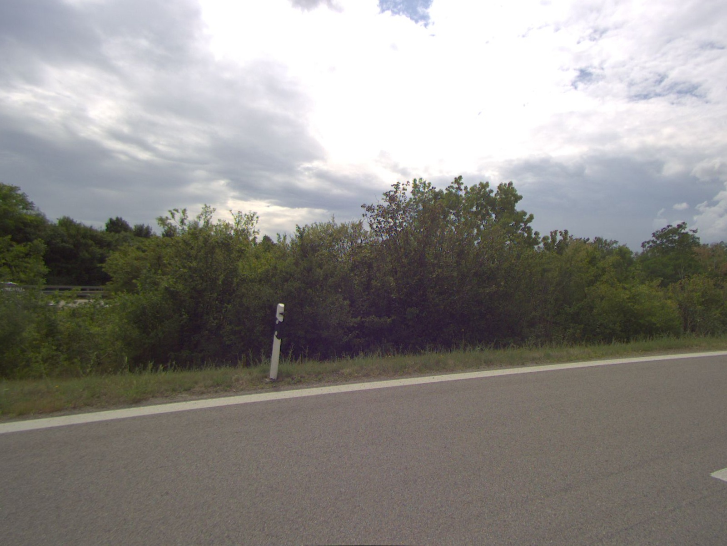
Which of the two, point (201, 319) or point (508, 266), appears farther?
point (508, 266)

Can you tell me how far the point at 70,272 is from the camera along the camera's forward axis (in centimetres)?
5591

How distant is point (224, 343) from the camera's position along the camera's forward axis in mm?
12873

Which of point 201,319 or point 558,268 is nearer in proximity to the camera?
point 201,319

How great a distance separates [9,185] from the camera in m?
52.9

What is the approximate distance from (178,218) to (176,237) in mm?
1852

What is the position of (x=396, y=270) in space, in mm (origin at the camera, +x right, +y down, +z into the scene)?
(952, -85, 12813)

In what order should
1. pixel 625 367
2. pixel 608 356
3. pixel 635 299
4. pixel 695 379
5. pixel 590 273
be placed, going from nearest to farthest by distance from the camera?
pixel 695 379, pixel 625 367, pixel 608 356, pixel 635 299, pixel 590 273

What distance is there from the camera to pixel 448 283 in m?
13.6

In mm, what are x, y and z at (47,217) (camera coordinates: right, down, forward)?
(-38719, -6489, 55253)

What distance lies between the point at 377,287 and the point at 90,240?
57.7m

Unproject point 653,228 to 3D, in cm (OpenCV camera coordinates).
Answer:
(4666, -690, 7159)

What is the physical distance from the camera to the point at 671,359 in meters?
8.34

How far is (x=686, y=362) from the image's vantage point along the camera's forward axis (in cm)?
809

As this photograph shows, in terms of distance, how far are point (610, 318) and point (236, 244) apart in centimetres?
1367

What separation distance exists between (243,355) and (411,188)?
16.0 m

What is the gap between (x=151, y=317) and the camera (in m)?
11.3

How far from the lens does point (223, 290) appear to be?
40.6ft

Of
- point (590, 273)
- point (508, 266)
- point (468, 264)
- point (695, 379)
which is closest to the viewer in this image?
point (695, 379)

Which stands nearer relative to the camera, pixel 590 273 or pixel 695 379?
pixel 695 379

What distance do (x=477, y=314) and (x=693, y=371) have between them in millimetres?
7448

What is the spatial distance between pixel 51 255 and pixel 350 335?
56768 mm

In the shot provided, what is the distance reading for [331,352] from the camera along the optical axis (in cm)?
1227
